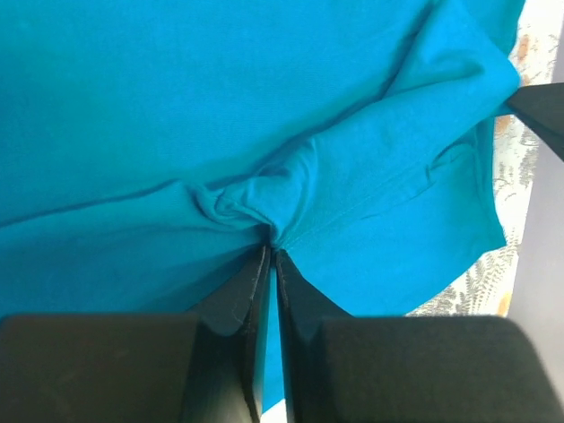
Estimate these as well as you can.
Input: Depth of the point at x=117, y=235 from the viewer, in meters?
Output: 0.107
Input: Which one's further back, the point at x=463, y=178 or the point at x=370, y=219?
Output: point at x=463, y=178
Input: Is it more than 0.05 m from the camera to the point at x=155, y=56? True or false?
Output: True.
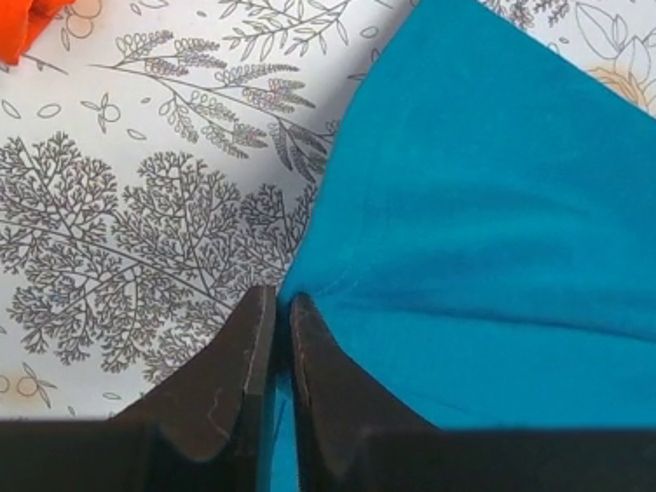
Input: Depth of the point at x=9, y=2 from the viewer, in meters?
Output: 0.185
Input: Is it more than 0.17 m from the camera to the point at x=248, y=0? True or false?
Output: True.
